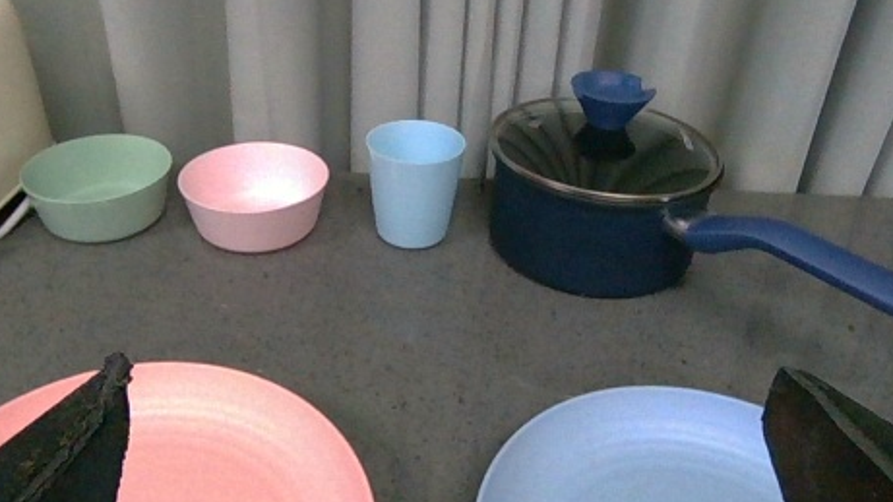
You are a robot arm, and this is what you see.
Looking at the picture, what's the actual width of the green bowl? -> 0.107 m wide.
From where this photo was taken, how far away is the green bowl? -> 0.659 m.
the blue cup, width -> About 0.063 m.
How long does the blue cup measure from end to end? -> I'd say 0.102 m.
